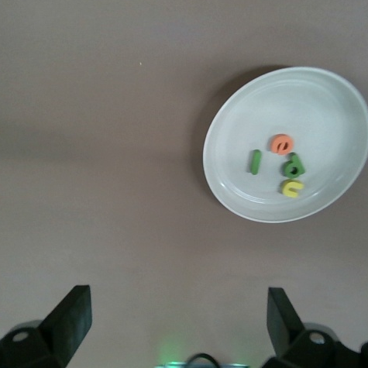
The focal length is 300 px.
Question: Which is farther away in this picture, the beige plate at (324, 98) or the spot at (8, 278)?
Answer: The spot at (8, 278) is the farther one.

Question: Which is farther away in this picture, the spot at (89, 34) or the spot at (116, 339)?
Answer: The spot at (116, 339) is the farther one.

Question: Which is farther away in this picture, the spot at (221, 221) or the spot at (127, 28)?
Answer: The spot at (221, 221) is the farther one.

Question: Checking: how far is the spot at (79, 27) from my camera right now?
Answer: 30.3 centimeters.

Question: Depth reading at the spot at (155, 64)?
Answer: Roughly 32.0 centimeters.

